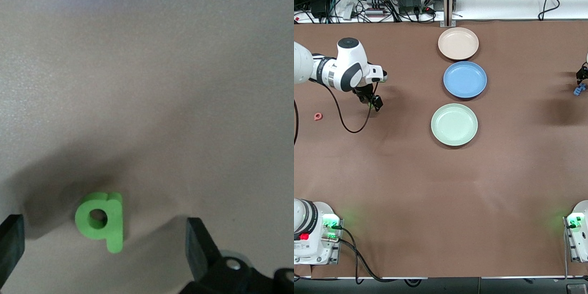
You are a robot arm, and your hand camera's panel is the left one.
| range to the small green letter near (100, 218) from gripper tips | 2.1 cm |
